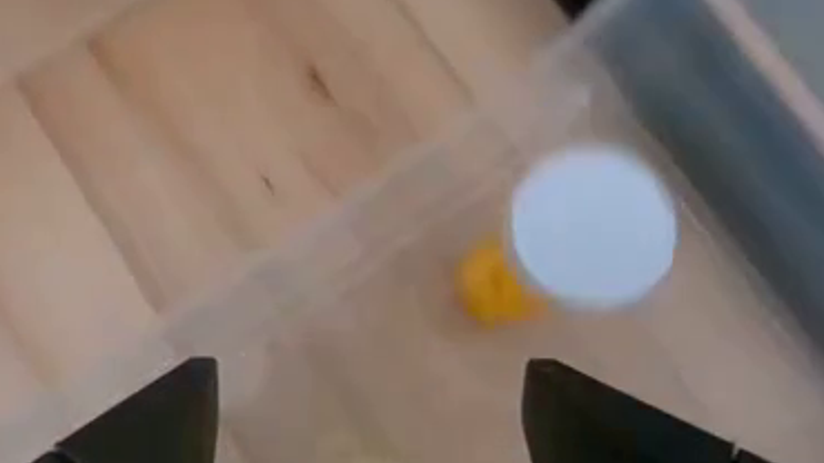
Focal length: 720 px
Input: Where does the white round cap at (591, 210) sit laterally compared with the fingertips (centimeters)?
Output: right: 3.2 centimeters
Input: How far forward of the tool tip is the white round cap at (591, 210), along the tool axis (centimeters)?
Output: 1.1 centimeters
